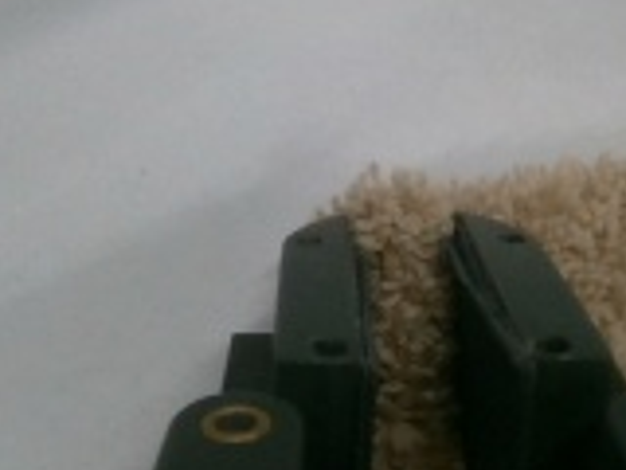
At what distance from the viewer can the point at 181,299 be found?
0.376 feet

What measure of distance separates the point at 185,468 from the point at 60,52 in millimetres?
82

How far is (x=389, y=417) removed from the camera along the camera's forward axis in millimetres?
92

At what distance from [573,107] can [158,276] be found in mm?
75

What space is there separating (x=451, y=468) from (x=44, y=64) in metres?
0.080

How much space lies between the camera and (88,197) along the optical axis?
11.7 centimetres

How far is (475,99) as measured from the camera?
0.139 m

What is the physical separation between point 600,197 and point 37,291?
78 millimetres

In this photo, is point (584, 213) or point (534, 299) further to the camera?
point (584, 213)

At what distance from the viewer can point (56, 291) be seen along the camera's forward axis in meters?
0.111

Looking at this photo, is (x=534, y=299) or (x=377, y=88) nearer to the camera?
(x=534, y=299)

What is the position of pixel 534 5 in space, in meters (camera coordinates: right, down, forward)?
(0.039, -0.040, 0.149)

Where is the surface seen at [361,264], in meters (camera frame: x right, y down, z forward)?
(0.006, 0.003, 0.098)

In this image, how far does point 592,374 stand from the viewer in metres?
0.070

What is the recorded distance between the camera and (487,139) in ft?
0.447

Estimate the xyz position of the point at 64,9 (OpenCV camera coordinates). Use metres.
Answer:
(-0.037, -0.034, 0.127)

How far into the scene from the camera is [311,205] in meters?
0.124

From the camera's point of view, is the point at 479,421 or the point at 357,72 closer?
the point at 479,421

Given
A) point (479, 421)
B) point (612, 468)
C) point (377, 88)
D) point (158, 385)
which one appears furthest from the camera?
point (377, 88)

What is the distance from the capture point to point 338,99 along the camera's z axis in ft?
0.434

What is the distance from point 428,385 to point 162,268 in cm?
4.1

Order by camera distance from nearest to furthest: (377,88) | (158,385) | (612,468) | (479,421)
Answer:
(612,468)
(479,421)
(158,385)
(377,88)

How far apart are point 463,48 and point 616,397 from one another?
85 mm
